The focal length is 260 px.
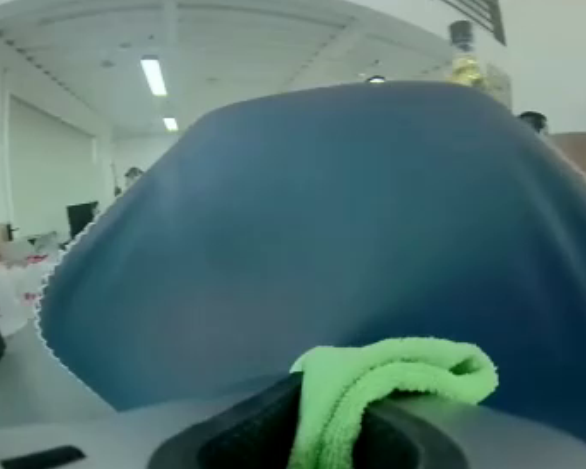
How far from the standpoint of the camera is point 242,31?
2.551 meters

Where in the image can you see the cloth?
[340,439]

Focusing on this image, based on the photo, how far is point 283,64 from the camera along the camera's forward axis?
3475 mm

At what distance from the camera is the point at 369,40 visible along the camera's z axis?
9.077 feet

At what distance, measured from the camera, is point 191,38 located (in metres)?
2.548

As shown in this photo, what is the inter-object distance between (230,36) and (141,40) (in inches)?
40.63

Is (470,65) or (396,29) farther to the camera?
(396,29)

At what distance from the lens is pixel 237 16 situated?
2237 millimetres

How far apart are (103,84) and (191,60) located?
1507 millimetres

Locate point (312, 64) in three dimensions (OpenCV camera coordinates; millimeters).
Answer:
(254, -2502, 3403)

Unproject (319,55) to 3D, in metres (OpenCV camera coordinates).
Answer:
(0.331, -2.488, 3.175)

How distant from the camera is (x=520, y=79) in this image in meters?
2.509

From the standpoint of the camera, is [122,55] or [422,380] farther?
[122,55]

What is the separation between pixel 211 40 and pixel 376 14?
1.910 m

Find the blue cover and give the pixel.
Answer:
(365, 240)

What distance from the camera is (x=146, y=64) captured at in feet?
7.908

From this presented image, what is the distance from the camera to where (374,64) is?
11.230ft

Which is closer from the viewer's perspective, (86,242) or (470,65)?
(86,242)

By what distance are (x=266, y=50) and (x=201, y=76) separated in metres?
1.233
